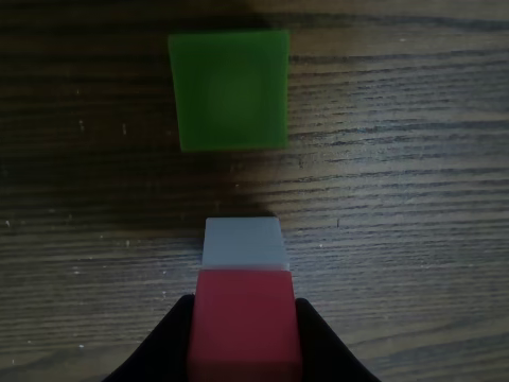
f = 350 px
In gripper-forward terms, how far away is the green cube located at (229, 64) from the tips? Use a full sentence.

The fingertips would come level with the green cube located at (229, 64) after a forward move of 0.8 cm.

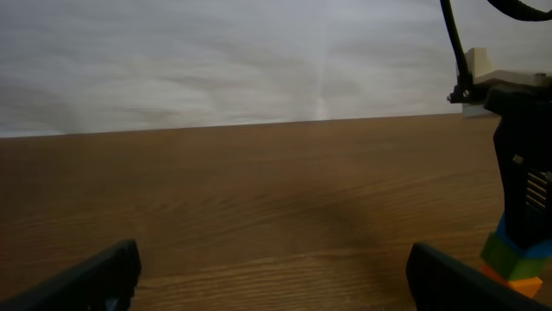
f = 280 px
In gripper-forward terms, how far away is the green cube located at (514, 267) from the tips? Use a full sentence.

The fingertips would come level with the green cube located at (514, 267) after a forward move of 9.4 cm.

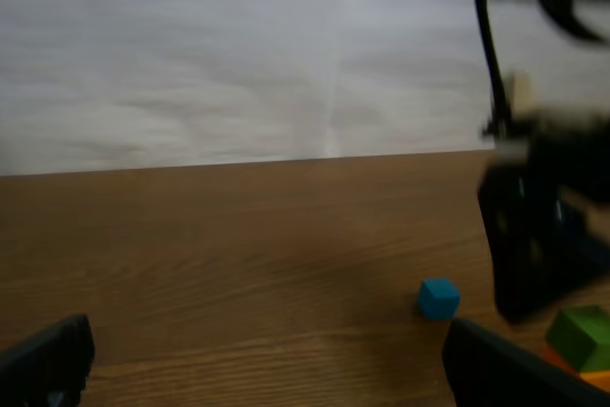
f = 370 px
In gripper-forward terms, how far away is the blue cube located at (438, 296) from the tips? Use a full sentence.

The fingertips would come level with the blue cube located at (438, 296) after a forward move of 20.3 cm.

